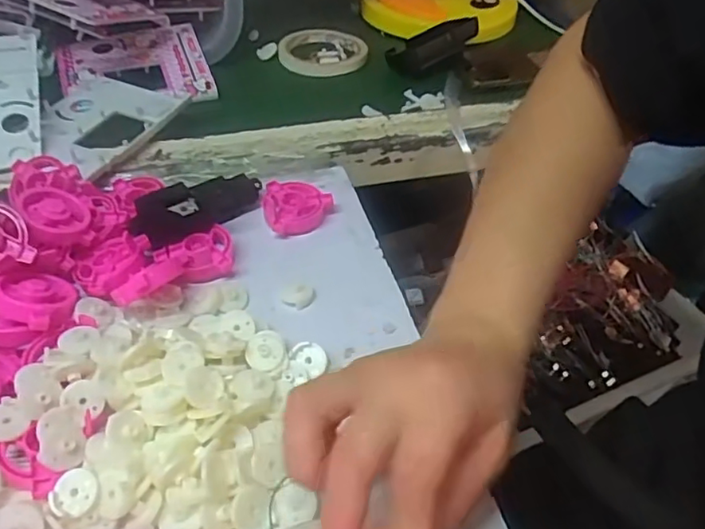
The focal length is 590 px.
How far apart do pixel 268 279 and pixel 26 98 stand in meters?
0.28

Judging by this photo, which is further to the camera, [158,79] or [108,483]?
[158,79]

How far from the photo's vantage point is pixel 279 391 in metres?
0.34

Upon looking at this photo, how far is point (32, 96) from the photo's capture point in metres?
0.50

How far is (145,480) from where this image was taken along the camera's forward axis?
0.962ft

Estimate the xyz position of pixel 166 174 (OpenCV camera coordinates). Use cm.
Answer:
(-15.3, -7.4, 48.1)

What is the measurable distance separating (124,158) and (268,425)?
10.77 inches

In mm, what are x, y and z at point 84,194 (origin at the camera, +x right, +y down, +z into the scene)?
(-202, -52, 439)

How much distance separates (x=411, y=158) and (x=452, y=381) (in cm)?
33.5

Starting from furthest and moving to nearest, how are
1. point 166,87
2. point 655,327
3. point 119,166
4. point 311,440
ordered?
point 655,327 > point 166,87 > point 119,166 > point 311,440

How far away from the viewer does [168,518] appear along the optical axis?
0.29 meters

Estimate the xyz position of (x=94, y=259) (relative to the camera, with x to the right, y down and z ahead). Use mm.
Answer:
(-183, -4, 412)

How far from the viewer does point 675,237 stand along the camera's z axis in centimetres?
107.4

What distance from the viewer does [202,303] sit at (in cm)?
39.7

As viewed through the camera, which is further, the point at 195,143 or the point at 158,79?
the point at 158,79

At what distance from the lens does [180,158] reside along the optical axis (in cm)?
49.8

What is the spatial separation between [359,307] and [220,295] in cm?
9.6

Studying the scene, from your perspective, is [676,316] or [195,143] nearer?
[195,143]

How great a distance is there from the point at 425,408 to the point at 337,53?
515 mm

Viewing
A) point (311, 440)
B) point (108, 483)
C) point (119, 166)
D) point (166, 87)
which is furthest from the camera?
point (166, 87)

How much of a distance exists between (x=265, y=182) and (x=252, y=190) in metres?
0.02

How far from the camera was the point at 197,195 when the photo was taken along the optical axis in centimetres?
44.3

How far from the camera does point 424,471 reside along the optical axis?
0.794ft
